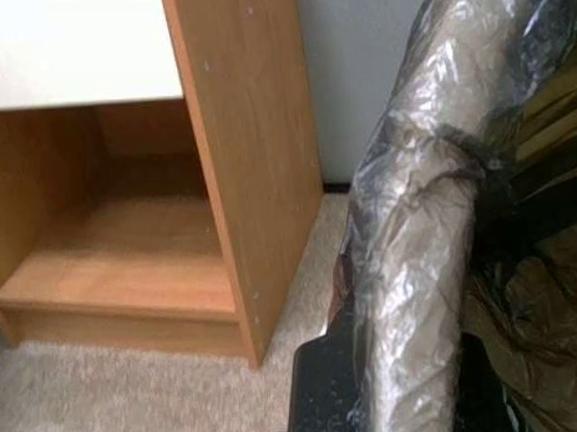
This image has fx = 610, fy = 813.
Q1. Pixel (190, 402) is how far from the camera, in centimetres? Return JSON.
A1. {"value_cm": 76.9}

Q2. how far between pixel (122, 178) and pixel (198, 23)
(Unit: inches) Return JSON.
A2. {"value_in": 18.4}

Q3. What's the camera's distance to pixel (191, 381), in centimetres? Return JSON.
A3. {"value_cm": 79.5}

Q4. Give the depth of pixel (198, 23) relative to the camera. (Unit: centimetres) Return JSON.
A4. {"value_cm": 64.7}

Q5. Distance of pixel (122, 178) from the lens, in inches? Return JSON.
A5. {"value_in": 41.8}

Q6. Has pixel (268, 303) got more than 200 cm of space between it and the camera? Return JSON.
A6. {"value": false}

